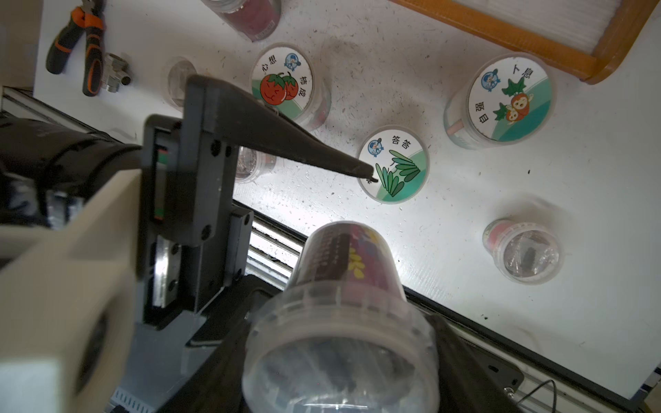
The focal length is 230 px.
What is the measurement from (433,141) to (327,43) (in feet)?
0.66

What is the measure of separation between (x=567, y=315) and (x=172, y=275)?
48.7 centimetres

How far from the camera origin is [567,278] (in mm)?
326

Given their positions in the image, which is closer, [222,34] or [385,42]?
[385,42]

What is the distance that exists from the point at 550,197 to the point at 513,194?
4.7 cm

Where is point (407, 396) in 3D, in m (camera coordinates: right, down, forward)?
(0.023, 0.059, 0.075)

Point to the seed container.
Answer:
(343,272)

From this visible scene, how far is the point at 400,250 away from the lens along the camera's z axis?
35.9 cm

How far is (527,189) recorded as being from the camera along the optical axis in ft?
1.04

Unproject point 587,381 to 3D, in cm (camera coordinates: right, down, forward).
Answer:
(37.3, 24.9, 34.1)

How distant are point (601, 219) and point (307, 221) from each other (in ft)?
1.34

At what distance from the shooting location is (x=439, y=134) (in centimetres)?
32.6

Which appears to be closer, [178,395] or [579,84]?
[178,395]

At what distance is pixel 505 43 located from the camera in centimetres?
29.2

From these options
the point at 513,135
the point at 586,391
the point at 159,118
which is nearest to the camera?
the point at 159,118

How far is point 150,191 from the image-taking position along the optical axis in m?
0.11

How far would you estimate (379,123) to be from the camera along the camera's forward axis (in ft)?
1.11

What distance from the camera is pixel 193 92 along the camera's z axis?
95mm
